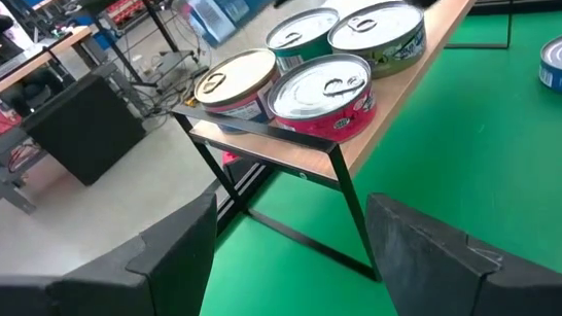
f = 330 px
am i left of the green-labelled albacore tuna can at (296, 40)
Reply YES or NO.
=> YES
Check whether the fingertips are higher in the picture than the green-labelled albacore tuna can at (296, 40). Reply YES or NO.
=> NO
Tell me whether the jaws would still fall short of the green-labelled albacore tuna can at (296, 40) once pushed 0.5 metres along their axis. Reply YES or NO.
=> NO
